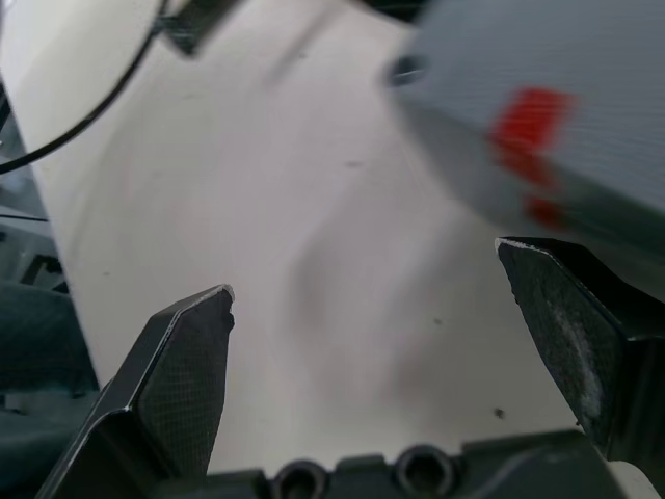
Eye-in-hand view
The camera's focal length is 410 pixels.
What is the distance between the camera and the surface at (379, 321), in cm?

12.2 centimeters

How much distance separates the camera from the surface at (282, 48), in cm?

18.3 centimeters

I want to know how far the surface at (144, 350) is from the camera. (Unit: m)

0.071 meters

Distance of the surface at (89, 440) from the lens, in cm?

5.7 centimeters

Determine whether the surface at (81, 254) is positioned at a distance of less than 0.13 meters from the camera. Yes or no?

no

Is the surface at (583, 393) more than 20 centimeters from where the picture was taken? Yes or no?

no

